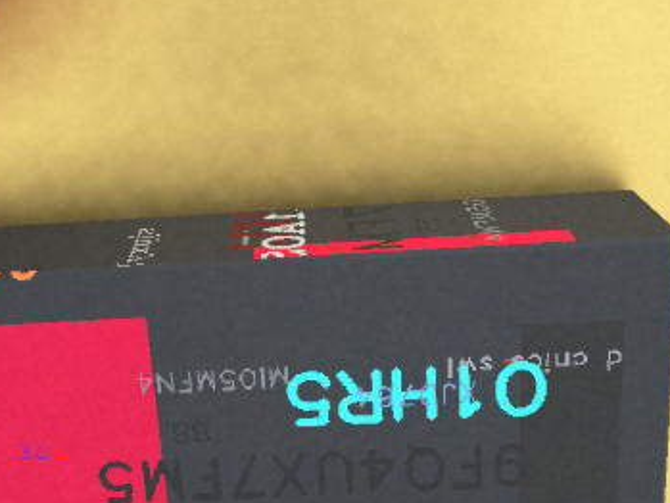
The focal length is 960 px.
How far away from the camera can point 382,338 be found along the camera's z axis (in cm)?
14.8

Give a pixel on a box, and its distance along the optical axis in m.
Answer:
[283, 417], 0.152 m

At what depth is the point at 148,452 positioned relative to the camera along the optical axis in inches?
6.03

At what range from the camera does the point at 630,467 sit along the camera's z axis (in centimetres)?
15.8

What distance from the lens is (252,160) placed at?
15.9 centimetres

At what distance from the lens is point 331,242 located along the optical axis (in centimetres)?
14.7

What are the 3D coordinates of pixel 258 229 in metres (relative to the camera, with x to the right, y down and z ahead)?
(-0.012, -0.004, 0.154)

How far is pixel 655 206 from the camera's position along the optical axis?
166 mm

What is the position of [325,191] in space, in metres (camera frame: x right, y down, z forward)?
(-0.002, -0.010, 0.162)

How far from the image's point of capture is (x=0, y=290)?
142mm

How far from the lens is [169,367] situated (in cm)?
14.8
